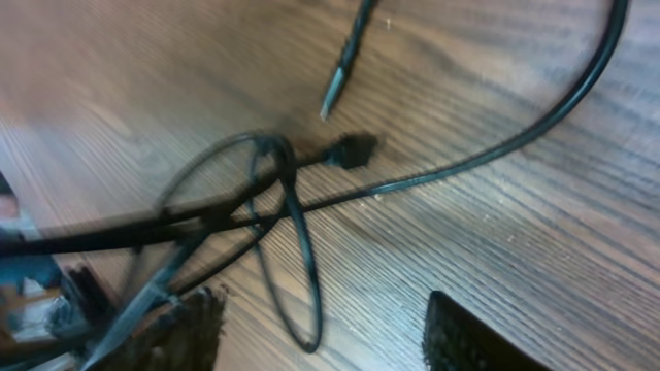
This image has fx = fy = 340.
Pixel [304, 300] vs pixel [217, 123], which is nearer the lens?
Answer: Pixel [304, 300].
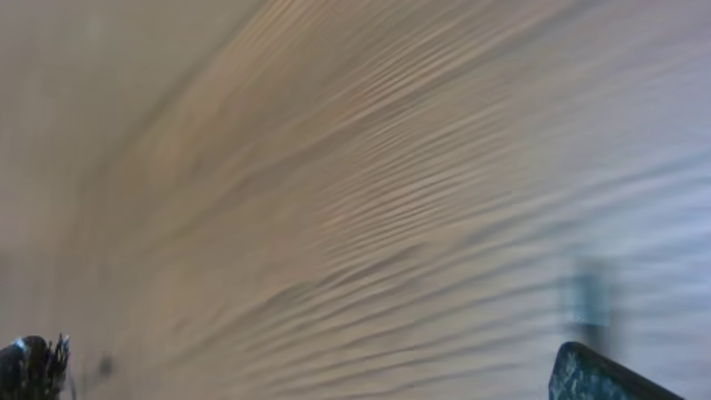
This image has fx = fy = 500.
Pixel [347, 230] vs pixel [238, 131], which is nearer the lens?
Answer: Pixel [347, 230].
